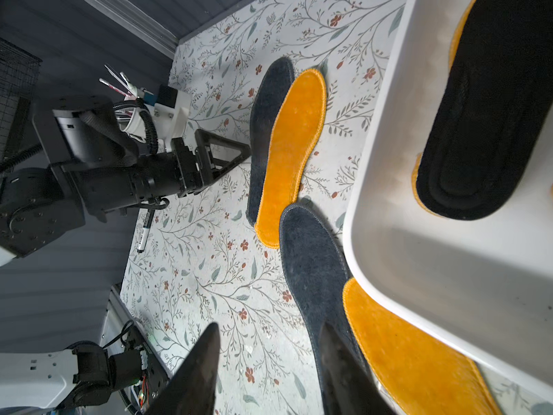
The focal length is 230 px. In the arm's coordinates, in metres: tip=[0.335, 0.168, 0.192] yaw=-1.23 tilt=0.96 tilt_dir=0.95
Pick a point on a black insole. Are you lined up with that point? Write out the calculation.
Black insole: at (522, 38)
Spot straight below the gripper: (388, 300)
Offset right in the image: about 0.126 m
Offset up in the image: about 0.188 m
Image right, in the arm's axes = (cos(yaw), sin(yaw)) = (cos(-1.23), sin(-1.23)) = (0.334, -0.942)
Image up, in the arm's axes = (-sin(yaw), cos(yaw)) = (0.942, 0.334)
Move = offset right * image right + offset up * image up = 0.126 * (0.334, -0.942) + 0.188 * (0.942, 0.334) = (0.219, -0.056) m
Target = tip + move = (0.335, 0.168) + (0.219, -0.056) = (0.554, 0.112) m
Distance to move = sqrt(0.219^2 + (-0.056)^2) = 0.226 m
Lined up (within 0.02 m)? 0.226 >= 0.02, so no
